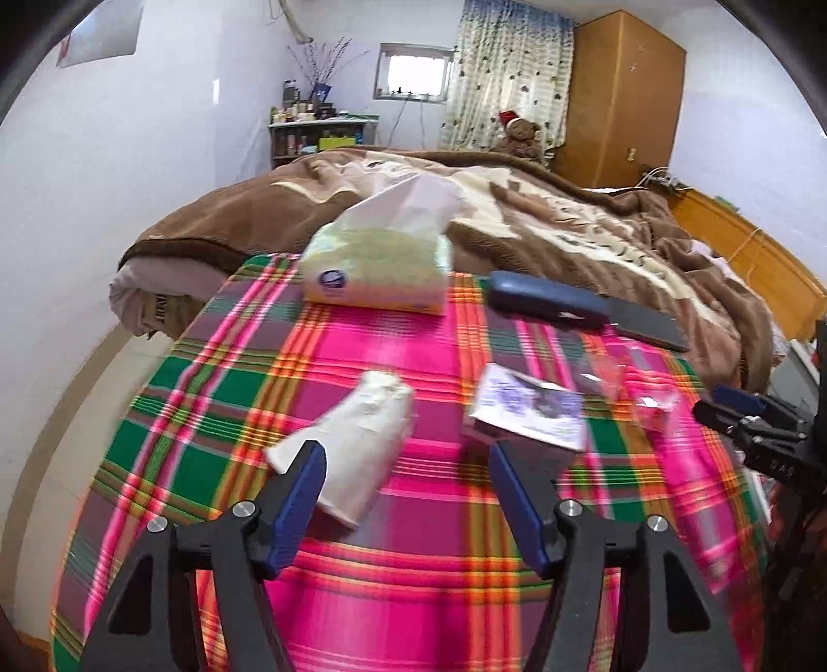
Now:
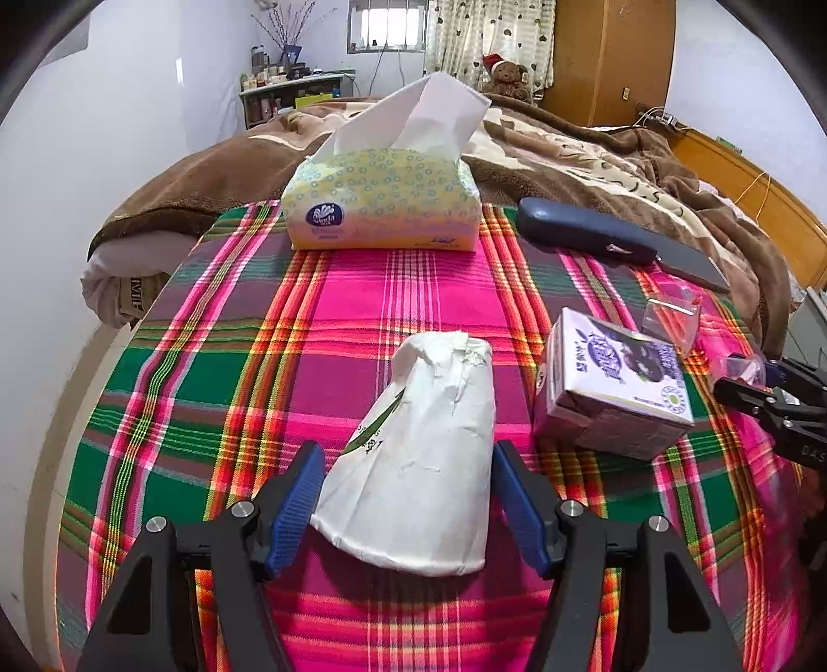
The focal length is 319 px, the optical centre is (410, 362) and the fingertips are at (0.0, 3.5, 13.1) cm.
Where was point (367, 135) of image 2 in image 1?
[369, 217]
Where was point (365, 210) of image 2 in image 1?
[362, 279]
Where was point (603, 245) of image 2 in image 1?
[556, 312]
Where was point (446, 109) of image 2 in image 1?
[431, 201]
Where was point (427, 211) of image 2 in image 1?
[409, 283]
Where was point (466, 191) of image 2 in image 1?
[439, 269]
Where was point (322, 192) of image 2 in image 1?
[332, 261]
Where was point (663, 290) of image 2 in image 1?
[609, 350]
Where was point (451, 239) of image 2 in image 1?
[425, 306]
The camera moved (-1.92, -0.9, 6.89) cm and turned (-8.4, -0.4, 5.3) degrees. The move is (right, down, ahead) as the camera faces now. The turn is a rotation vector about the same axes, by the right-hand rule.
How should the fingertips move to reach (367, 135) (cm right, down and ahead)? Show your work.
In image 1: (369, 217)
Lens distortion: too large to triangulate
Depth ≈ 17.7 cm
Right of the camera ≈ -3.0 cm
Down from the camera ≈ -15.7 cm
From the fingertips = (right, down, depth) − fingertips = (-3.0, -15.7, 17.7) − (0.0, 3.5, 13.1) = (-3.0, -19.2, 4.6) cm
Would the fingertips close on that exact spot? no
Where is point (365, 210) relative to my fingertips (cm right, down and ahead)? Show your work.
In image 1: (362, 279)
Lens distortion: too large to triangulate
Depth ≈ 18.8 cm
Right of the camera ≈ -2.9 cm
Down from the camera ≈ -9.8 cm
From the fingertips = (right, down, depth) − fingertips = (-2.9, -9.8, 18.8) − (0.0, 3.5, 13.1) = (-2.9, -13.3, 5.7) cm
Would the fingertips close on that exact spot? no
